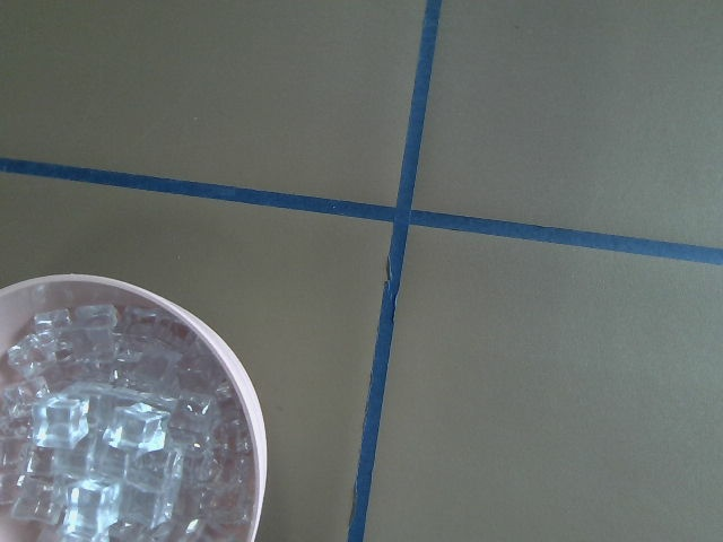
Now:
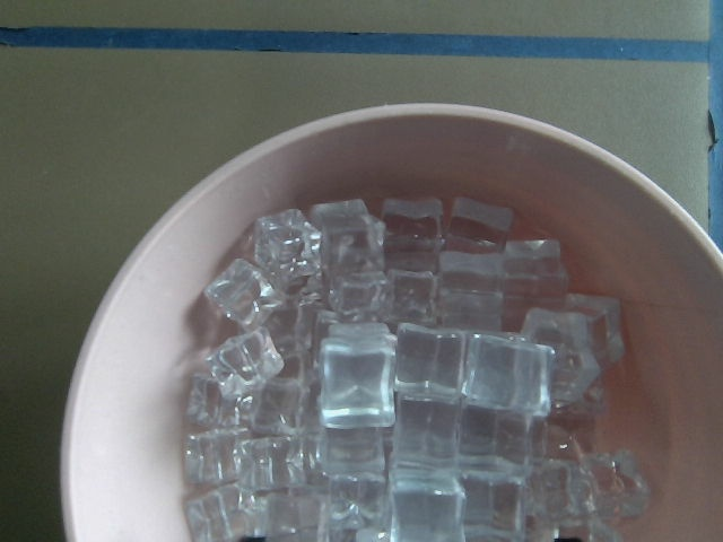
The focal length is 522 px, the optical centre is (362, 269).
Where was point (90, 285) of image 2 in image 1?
out of view
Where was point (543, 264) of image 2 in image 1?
[203, 361]
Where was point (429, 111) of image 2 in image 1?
[89, 281]
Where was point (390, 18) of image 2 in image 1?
[178, 173]
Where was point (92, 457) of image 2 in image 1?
out of view
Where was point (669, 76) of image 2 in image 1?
[357, 231]
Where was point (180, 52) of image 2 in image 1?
[43, 182]
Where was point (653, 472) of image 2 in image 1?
[248, 498]
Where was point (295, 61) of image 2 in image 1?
[114, 196]
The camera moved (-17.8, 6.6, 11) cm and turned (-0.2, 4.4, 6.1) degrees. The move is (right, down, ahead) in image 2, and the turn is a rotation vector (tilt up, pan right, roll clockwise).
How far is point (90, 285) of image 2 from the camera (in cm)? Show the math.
Match in image 1: out of view, so can't triangulate
Depth ≈ 24.6 cm
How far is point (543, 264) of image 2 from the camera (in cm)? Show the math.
Match in image 1: (203, 361)
Lens distortion: small
Without the rotation = (203, 361) rotated by (0.2, -4.4, -6.1) degrees = (169, 380)
Shift in x = 169 - 543 = -374 px
Pixels from centre = 169 - 362 = -193 px
Depth = (focal length × move right - pixels from centre × move ahead) / shift = (522 × (-17.8) - (-193) × 11) / (-374) = (-9291.6 - (-2123)) / (-374) = -7168.6 / (-374) = 19.2 cm
